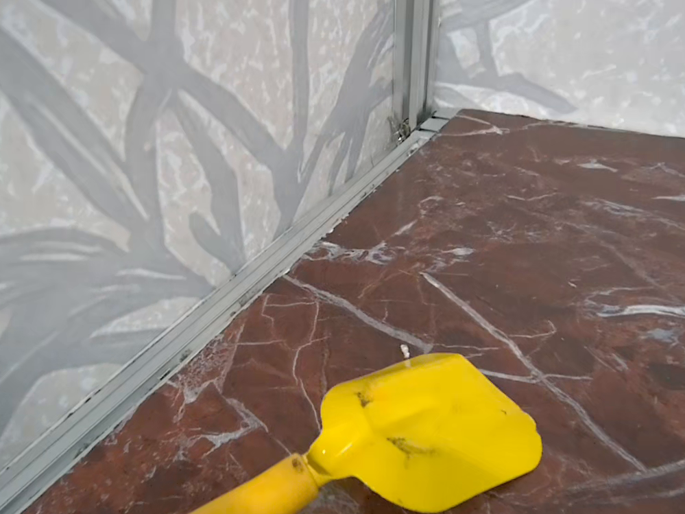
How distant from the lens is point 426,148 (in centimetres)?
43.0

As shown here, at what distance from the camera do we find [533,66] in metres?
0.479

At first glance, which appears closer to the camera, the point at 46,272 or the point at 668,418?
the point at 668,418

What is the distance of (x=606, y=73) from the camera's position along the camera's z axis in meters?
0.455

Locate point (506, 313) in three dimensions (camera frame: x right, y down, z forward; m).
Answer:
(0.087, 0.031, 0.275)

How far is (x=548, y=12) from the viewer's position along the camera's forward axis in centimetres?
45.4

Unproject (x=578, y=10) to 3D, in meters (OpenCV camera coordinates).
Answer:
(0.188, -0.188, 0.443)

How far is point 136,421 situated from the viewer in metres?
0.222

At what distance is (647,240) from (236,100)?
28.2cm

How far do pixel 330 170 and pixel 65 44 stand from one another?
0.901 feet

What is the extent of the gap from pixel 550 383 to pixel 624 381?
3.2 centimetres

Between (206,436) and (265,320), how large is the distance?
8.0 cm

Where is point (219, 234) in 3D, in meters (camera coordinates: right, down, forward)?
(-0.102, -0.016, 0.365)

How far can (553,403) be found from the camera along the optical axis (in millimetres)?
230

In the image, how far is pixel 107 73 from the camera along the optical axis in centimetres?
25.7

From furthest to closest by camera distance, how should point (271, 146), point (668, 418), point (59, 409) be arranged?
point (271, 146) → point (59, 409) → point (668, 418)

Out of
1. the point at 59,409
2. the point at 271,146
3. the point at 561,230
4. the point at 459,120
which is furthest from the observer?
the point at 459,120

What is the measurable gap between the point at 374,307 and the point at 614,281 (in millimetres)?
134

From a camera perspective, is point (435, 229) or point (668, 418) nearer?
point (668, 418)

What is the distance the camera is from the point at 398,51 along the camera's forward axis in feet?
1.649

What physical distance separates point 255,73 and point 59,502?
0.295m

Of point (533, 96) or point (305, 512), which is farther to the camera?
point (533, 96)

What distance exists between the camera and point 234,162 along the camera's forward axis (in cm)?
36.1
